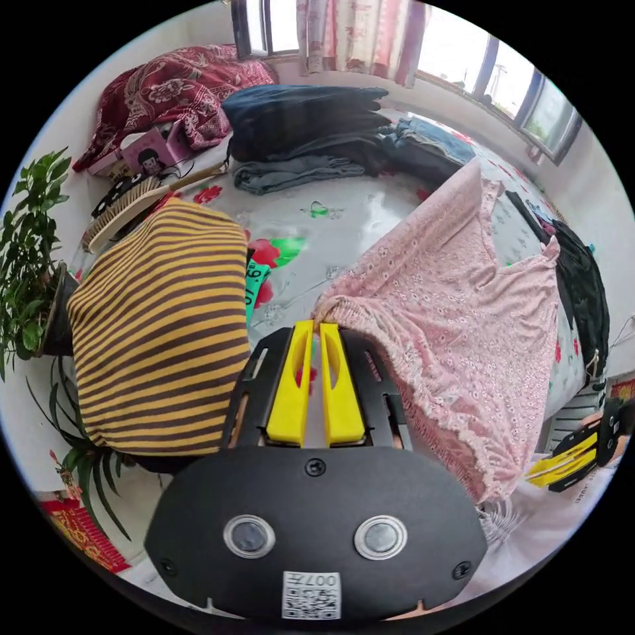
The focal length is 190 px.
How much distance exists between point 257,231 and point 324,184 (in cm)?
24.5

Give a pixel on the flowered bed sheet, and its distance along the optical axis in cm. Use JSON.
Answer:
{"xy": [357, 219], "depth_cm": 40.6}

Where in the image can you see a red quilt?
(172,86)

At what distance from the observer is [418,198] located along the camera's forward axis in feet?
1.468

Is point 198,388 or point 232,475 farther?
point 198,388

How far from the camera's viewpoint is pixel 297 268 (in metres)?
0.362

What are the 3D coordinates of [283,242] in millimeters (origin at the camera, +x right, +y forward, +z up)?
(-82, 380, 175)

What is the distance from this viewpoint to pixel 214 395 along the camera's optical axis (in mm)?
175

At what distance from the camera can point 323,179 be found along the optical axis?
1.476 ft

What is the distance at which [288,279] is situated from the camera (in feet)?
1.166

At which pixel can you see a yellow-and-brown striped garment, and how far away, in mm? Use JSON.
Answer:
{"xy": [159, 331], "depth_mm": 152}

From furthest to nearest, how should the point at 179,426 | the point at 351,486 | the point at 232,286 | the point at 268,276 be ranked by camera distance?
the point at 268,276 → the point at 232,286 → the point at 179,426 → the point at 351,486

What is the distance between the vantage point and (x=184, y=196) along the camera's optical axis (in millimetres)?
436

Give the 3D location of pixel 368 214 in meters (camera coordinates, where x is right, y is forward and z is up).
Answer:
(0.119, 0.412, 0.270)

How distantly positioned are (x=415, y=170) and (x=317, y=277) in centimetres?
53.6

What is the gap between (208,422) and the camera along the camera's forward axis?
0.548 feet

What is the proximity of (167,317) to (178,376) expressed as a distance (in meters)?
0.063

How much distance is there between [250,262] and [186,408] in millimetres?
263

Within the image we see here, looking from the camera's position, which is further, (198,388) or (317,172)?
(317,172)

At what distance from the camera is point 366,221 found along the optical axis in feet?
1.330

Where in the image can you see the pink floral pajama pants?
(463,317)
